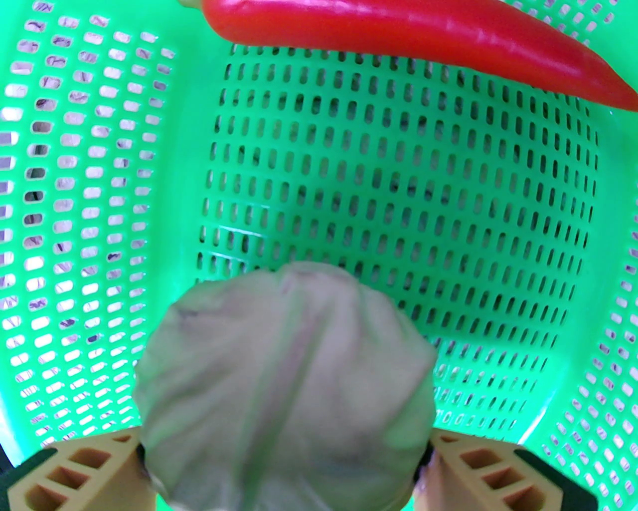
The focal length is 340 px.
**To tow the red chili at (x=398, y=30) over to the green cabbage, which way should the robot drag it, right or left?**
left

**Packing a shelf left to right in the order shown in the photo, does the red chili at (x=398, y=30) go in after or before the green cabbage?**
after

